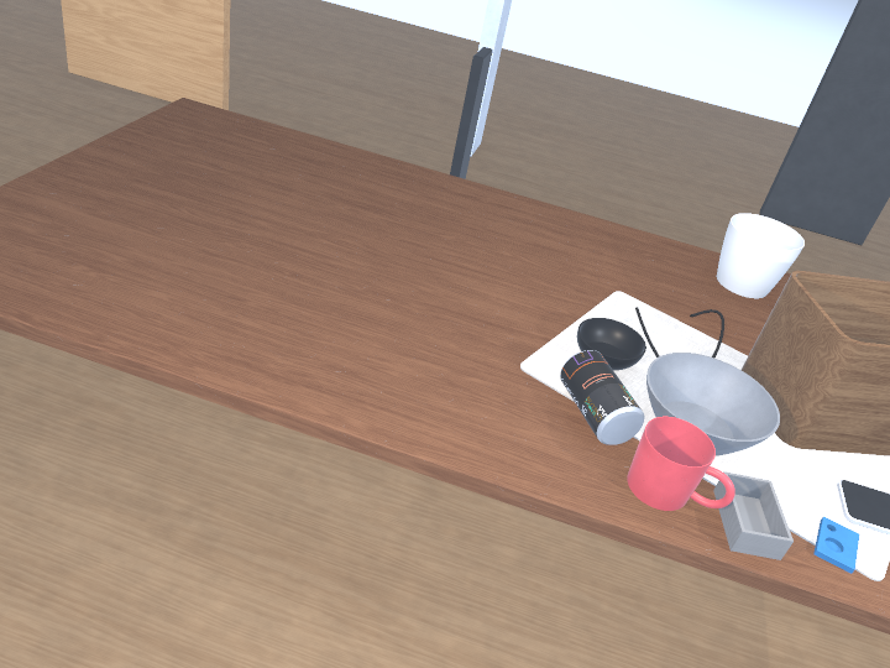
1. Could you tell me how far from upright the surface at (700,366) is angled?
25 degrees
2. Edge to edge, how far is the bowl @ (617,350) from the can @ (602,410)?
1.9cm
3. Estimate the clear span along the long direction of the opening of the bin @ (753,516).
8.6cm
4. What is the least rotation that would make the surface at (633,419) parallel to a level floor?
90 degrees
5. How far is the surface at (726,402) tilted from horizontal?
56 degrees
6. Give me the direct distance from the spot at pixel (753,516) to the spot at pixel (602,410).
21.7cm
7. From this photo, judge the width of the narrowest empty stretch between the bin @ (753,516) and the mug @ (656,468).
0.5cm
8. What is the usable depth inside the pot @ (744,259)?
11.1cm
